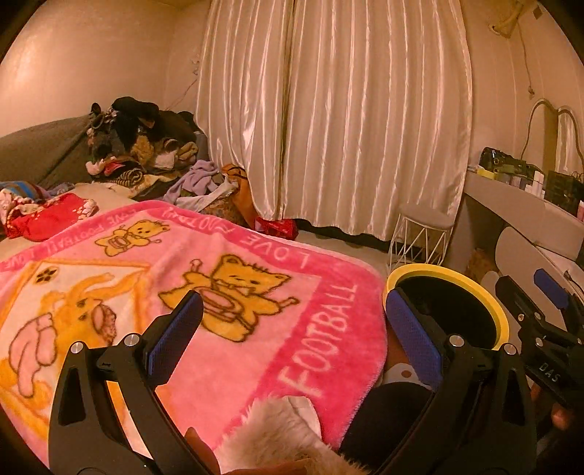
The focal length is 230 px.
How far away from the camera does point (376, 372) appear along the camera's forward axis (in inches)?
9.25

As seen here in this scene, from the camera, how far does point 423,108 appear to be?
1107 mm

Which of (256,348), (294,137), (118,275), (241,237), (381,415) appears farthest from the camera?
(294,137)

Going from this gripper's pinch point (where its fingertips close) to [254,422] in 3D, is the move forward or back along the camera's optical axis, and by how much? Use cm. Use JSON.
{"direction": "forward", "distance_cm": 2.3}

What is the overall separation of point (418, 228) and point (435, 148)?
534mm

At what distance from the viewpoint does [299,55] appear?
121.4 centimetres

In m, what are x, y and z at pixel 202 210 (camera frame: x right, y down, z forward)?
(-0.596, -0.146, 1.406)

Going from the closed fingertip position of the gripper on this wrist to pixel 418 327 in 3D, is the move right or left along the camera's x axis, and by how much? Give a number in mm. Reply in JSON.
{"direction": "right", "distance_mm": 50}

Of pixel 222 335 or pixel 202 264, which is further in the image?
pixel 202 264

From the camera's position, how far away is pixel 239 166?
1692 millimetres

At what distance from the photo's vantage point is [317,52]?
119.4 cm

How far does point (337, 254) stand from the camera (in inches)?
19.98

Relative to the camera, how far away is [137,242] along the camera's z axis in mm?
477

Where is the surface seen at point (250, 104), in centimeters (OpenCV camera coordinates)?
(-29.9, -93.6, 143.4)

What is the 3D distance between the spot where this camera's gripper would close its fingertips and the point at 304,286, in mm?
266

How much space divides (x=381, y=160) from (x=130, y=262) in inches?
55.95

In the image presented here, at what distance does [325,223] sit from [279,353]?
4.703 ft

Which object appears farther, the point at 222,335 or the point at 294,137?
the point at 294,137

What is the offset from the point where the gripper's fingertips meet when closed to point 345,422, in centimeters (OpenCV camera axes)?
(5.6, 16.1, 3.5)

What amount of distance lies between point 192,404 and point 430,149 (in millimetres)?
1587

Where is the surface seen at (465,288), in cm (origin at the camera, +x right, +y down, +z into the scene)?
(38.3, 12.4, 37.5)

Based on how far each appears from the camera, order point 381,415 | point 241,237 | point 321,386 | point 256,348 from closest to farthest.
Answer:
point 381,415 < point 321,386 < point 256,348 < point 241,237

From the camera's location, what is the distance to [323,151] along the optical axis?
144.1 centimetres

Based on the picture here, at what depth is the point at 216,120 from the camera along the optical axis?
1.677 m

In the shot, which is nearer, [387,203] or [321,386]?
[321,386]

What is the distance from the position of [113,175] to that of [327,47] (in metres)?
1.777

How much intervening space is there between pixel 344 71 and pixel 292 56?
400mm
